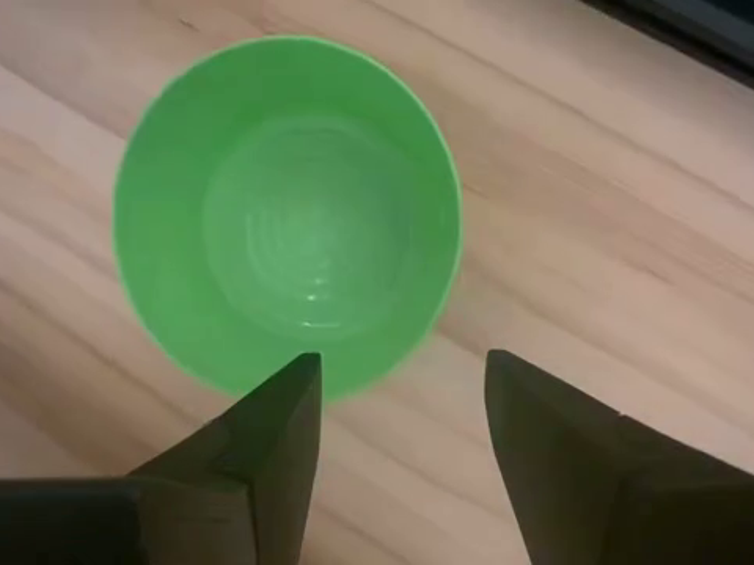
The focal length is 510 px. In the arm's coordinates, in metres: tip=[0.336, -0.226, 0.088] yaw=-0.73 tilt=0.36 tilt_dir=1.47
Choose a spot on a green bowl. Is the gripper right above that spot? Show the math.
Green bowl: at (288, 190)
Where the gripper would land: (429, 329)
Offset right in the image ≈ -0.060 m
Offset up in the image ≈ 0.050 m
Image right, in the arm's axes = (cos(yaw), sin(yaw)) = (cos(-0.73), sin(-0.73)) = (0.745, -0.667)
Image up, in the arm's axes = (-sin(yaw), cos(yaw)) = (0.667, 0.745)
Move = offset right × image right + offset up × image up = -0.060 × (0.745, -0.667) + 0.050 × (0.667, 0.745) = (-0.011, 0.077) m
New position = tip + move = (0.336, -0.226) + (-0.011, 0.077) = (0.325, -0.149) m
Distance to move = √((-0.011)² + 0.077²) = 0.078 m
Lined up (within 0.02 m)? 0.078 ≥ 0.02, so no
